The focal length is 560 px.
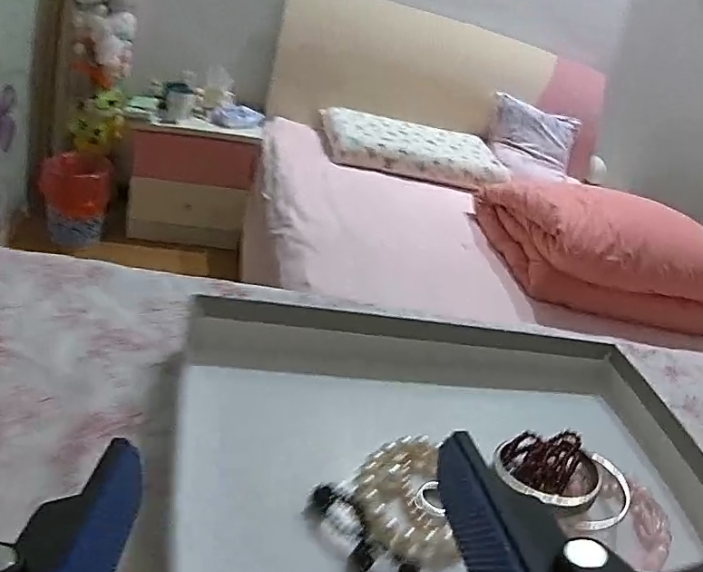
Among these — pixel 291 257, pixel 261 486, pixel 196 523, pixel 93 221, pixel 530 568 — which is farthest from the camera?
pixel 93 221

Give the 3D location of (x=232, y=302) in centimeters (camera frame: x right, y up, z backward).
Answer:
(-7.2, -1.0, -33.3)

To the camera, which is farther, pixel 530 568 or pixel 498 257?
pixel 498 257

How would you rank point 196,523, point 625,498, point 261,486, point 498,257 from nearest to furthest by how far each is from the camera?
1. point 196,523
2. point 261,486
3. point 625,498
4. point 498,257

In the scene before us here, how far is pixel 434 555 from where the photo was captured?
0.790ft

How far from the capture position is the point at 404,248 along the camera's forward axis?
137.9 cm

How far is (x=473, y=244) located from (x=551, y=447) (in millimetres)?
1249

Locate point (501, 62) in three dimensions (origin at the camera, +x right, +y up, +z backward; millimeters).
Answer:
(648, 939, -2179)

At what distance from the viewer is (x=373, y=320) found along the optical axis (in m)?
0.360

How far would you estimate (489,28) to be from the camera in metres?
2.165

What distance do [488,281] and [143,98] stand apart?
141.9cm

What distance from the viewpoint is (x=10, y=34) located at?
141.5 cm

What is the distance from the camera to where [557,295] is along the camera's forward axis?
1306mm

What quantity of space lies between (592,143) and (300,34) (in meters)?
1.420

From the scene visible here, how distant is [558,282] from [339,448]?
1126 millimetres

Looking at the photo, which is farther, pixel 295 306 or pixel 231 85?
pixel 231 85

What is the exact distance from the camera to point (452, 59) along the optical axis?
7.020 ft

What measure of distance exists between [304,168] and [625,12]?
5.978 feet

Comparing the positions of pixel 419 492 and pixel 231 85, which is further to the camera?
pixel 231 85

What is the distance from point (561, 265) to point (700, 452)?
98.5 cm

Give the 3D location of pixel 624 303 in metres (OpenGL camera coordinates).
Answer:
(0.703, -0.040, -1.316)

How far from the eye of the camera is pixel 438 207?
171.2 cm

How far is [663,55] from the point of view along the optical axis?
92.38 inches
